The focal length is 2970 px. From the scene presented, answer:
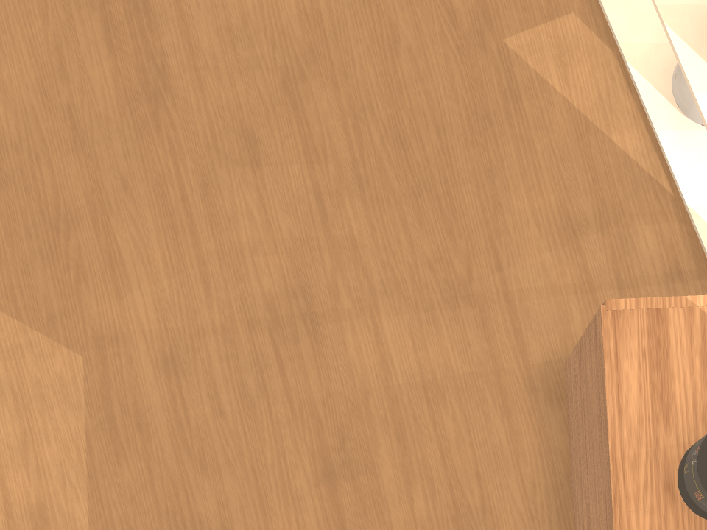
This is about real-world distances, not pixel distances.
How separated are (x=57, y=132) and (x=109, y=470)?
0.280 m

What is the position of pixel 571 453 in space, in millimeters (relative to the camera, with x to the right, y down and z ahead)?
(174, 150, 2360)

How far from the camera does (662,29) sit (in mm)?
2421

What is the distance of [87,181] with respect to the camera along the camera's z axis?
2412 millimetres

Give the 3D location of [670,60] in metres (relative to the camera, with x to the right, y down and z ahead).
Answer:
(0.258, -0.167, 2.417)

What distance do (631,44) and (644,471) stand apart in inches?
19.71

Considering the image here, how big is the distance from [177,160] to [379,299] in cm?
20.0

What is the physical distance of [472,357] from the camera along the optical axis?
2391 millimetres

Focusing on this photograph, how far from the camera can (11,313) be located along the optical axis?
7.858 ft

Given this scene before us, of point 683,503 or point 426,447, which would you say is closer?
point 683,503

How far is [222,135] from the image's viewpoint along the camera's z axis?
7.932 feet

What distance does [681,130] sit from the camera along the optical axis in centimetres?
240.8

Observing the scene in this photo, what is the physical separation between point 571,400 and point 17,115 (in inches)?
20.00

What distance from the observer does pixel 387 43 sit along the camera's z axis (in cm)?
243.0

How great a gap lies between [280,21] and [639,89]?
0.299m

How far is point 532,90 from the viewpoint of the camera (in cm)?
242.4

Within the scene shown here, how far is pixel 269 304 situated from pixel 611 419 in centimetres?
43.8

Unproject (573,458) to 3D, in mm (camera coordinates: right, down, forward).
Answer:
(174, 154, 2348)

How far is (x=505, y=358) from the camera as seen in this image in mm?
2391

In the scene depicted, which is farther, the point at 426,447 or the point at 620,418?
the point at 426,447
